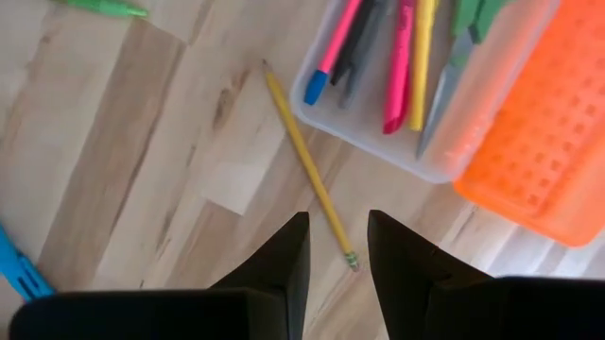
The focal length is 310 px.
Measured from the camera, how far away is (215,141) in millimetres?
237

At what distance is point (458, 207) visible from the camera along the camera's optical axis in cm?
26.6

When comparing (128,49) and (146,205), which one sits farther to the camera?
(146,205)

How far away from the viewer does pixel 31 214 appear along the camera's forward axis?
0.774 ft

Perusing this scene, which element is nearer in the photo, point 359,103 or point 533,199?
point 359,103

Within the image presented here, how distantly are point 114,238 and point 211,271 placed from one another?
3.21 inches

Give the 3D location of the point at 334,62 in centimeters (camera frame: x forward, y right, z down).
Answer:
(22.4, 1.8, -7.9)

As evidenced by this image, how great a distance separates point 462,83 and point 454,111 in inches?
0.87

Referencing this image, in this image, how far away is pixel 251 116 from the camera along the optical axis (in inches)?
9.26

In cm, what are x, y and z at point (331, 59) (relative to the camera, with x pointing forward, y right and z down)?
(22.2, 1.6, -8.1)

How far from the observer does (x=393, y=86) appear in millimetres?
225

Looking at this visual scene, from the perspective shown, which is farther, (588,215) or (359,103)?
(588,215)

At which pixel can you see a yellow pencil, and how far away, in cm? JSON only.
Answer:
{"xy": [311, 169], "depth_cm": 24.5}

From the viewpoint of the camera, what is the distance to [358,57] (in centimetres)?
22.5

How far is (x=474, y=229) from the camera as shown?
0.27 meters

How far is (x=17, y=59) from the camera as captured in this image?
0.21 metres

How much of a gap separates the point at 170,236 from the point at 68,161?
94mm

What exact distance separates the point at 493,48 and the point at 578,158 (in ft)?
0.40
